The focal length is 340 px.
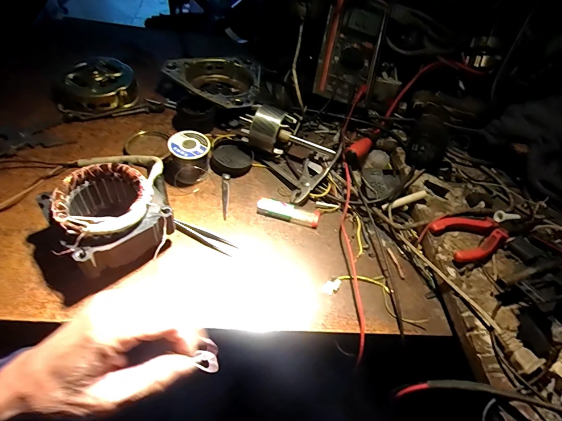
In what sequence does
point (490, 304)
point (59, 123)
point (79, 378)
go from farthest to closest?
point (59, 123)
point (490, 304)
point (79, 378)

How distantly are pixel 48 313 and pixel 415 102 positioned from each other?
1.982 feet

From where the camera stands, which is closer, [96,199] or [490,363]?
[490,363]

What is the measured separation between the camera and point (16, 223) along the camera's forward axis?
0.392 metres

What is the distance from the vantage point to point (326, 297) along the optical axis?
0.389m

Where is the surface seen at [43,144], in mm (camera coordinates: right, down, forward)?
(-332, -92, 468)

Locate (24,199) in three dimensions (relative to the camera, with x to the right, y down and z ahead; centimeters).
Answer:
(-31.6, -1.4, 41.3)

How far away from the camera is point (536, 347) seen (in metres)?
0.334

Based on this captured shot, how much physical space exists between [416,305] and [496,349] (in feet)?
0.285

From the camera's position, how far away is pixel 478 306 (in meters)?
0.365

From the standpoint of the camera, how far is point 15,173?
43.8 cm

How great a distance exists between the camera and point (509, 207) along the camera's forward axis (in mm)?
464

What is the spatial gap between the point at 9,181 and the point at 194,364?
0.356 m

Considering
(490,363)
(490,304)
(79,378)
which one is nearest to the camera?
(79,378)

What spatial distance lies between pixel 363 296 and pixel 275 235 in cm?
13.0

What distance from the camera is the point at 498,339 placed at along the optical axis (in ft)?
1.113

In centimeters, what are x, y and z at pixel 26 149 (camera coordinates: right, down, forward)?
(-34.9, -8.3, 46.0)

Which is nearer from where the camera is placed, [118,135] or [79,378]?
[79,378]

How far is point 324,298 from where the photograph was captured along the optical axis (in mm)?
388

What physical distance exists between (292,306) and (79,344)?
0.220 m

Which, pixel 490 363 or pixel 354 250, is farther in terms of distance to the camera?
pixel 354 250

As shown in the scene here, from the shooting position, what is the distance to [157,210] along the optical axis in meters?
0.363

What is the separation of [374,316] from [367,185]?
0.185 m
